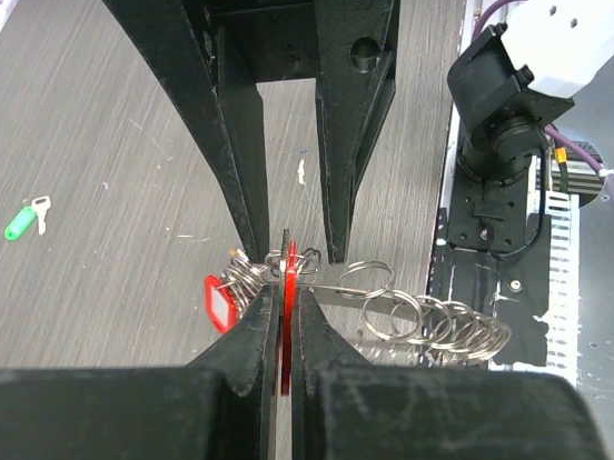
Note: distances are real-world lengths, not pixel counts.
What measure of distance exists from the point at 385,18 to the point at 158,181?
1.500ft

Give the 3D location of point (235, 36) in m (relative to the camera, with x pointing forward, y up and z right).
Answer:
(0.151, 0.067, -0.025)

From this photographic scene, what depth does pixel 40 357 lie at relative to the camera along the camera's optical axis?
1.500 ft

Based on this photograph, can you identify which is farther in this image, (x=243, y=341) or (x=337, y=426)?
(x=243, y=341)

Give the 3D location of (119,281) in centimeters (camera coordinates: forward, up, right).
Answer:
(47.9, -5.8, -21.1)

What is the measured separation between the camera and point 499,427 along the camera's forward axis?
0.105ft

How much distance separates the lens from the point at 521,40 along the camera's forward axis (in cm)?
32.0

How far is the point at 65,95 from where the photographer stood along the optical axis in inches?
23.99

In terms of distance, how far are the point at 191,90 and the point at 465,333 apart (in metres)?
0.35

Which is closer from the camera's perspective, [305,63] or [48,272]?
[305,63]

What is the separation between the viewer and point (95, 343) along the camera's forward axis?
453 mm

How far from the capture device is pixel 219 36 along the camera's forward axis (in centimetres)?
13.3

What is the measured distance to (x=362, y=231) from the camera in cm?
45.8

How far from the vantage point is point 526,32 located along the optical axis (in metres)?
0.32

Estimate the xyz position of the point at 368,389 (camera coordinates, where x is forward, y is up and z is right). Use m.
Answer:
(0.033, -0.012, 0.005)

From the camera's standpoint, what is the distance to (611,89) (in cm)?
47.9

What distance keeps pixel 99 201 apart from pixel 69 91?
202 millimetres

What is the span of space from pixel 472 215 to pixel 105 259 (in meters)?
0.40

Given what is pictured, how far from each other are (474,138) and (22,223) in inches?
20.63

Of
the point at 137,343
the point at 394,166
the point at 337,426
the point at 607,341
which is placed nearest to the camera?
the point at 337,426

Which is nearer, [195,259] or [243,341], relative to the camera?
[243,341]

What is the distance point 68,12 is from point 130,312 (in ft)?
1.71

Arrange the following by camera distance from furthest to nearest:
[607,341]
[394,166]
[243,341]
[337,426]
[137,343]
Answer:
1. [394,166]
2. [137,343]
3. [607,341]
4. [243,341]
5. [337,426]
